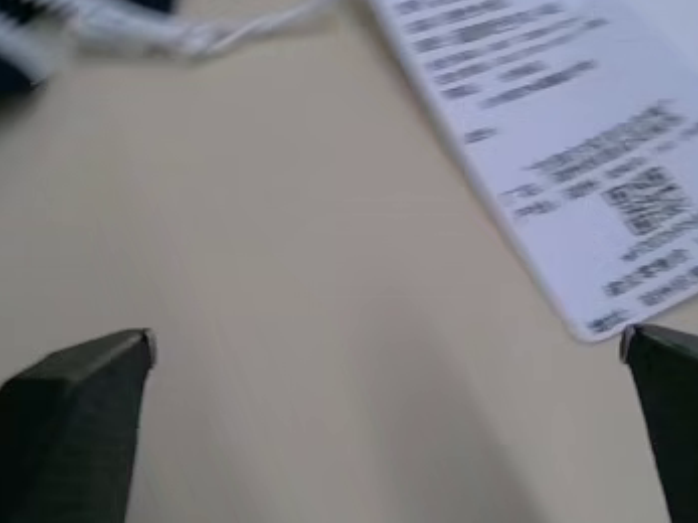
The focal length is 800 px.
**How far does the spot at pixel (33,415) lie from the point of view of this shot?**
70 millimeters

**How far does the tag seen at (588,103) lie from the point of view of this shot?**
202 millimeters

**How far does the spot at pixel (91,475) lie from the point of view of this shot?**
76 millimeters

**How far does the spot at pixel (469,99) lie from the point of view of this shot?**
202 millimeters

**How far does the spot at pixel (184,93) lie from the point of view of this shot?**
205 millimeters

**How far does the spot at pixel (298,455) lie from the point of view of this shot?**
150 millimeters

